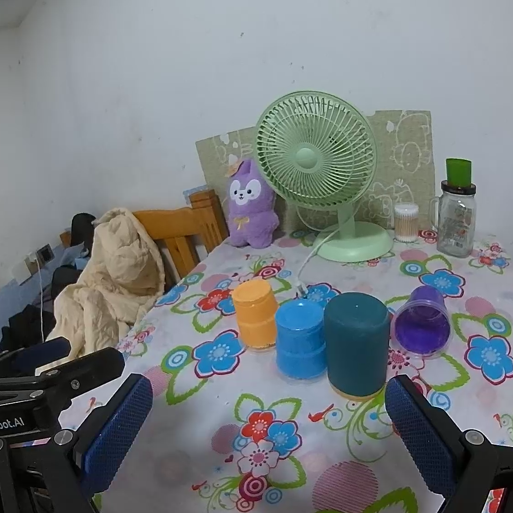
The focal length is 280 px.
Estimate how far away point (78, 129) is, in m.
0.765
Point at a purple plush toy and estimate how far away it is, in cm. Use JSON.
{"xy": [253, 220], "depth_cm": 64.8}
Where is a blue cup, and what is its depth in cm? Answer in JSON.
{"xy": [299, 319], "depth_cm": 29.8}
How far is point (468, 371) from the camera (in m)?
0.265
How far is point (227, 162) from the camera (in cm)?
69.3
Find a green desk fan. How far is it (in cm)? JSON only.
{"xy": [314, 144], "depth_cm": 39.3}
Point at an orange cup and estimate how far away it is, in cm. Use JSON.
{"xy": [253, 298], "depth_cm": 35.0}
